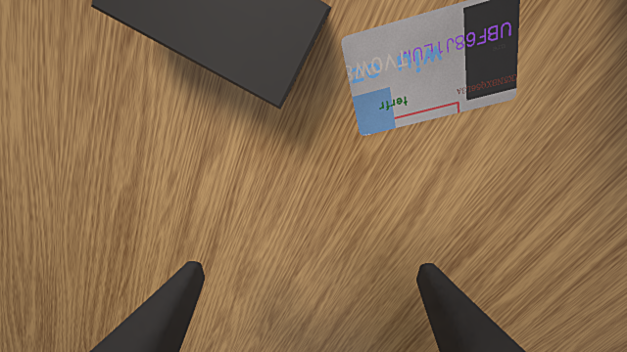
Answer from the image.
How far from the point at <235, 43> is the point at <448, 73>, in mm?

109 millimetres.

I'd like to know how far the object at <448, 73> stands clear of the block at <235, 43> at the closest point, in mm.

11 millimetres.

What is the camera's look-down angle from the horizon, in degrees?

64°.

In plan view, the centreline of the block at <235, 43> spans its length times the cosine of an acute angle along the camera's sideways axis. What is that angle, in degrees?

29°.

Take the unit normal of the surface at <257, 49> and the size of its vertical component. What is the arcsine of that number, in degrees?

90°.

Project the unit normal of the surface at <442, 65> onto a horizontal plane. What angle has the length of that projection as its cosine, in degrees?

90°.

